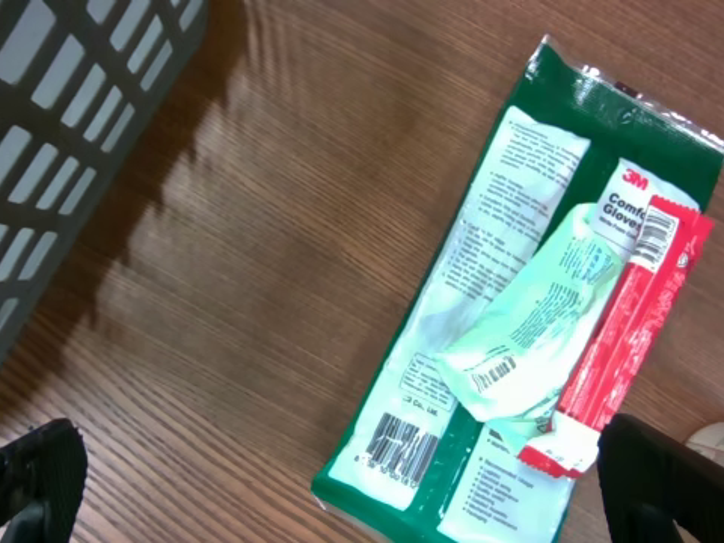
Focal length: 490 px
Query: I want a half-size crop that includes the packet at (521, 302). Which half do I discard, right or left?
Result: left
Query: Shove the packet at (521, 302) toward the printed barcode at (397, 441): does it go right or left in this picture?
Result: left
